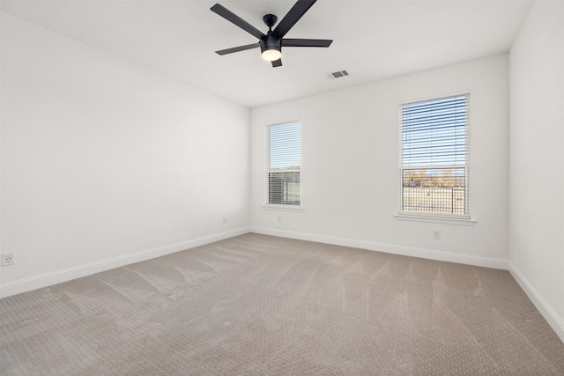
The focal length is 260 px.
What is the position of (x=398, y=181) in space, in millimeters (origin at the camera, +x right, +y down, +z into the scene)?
(1820, -96, 4023)

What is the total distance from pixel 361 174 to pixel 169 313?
3.39 m

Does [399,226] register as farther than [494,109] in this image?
Yes

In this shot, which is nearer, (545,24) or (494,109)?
(545,24)

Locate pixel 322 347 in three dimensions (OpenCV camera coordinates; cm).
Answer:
(27, 109, 176)

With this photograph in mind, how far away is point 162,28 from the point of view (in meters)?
2.78

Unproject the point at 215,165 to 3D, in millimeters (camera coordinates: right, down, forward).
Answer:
(-1266, -419, 4910)

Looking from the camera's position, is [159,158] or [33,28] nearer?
[33,28]

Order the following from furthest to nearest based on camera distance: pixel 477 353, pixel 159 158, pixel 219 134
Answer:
pixel 219 134, pixel 159 158, pixel 477 353

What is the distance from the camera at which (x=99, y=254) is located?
3238mm

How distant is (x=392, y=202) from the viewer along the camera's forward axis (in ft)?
13.3

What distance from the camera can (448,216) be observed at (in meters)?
3.65

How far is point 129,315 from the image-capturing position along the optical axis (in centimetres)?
219

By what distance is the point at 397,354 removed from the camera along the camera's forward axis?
168 cm

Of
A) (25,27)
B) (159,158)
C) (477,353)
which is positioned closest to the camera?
(477,353)

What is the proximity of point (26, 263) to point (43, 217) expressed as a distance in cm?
48

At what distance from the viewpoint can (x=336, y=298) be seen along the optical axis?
8.25 ft

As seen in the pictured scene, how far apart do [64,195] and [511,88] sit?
544 centimetres

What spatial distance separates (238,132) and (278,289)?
11.8 feet

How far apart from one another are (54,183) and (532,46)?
5083mm

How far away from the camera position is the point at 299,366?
157 cm

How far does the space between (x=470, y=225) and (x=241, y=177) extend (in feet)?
13.2

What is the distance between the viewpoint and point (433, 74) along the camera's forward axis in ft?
12.3
